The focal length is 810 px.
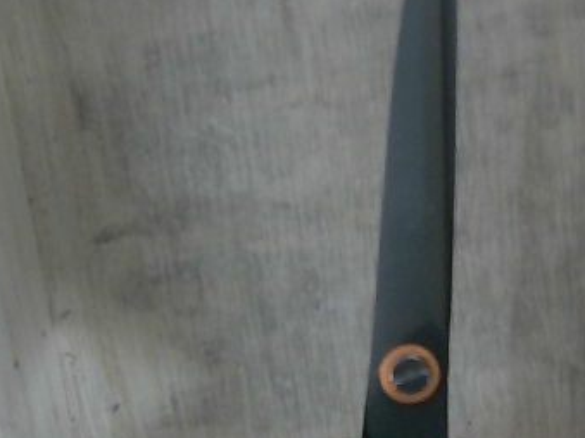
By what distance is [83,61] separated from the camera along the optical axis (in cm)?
18.8

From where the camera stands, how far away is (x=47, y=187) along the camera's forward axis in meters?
0.191

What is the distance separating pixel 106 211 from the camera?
19.1 centimetres

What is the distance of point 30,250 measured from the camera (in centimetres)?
18.9

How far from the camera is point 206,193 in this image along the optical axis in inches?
7.45

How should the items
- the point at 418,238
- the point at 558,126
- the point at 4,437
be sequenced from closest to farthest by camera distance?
the point at 418,238
the point at 4,437
the point at 558,126

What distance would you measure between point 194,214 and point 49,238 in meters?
0.034

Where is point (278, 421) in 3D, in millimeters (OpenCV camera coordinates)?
(-3, 49, 194)

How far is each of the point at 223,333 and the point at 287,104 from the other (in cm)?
5.6

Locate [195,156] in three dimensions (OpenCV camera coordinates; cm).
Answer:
(-2.2, -1.4, 18.8)

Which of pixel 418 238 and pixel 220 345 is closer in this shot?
pixel 418 238

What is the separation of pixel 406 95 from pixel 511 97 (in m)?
0.057

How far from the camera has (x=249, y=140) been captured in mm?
187

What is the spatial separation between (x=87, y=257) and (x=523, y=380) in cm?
10.8

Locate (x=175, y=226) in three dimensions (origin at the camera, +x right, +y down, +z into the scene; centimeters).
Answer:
(-2.7, 0.2, 19.0)

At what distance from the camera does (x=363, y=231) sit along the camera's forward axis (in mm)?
187

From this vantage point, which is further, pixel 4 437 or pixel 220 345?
pixel 220 345

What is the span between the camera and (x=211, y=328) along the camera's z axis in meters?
0.193

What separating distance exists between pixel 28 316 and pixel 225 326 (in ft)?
0.143

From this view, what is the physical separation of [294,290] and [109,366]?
0.048m

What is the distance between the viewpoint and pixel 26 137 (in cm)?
19.0

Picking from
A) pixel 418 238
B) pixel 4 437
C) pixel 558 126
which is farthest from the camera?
pixel 558 126

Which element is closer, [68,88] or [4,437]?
[4,437]
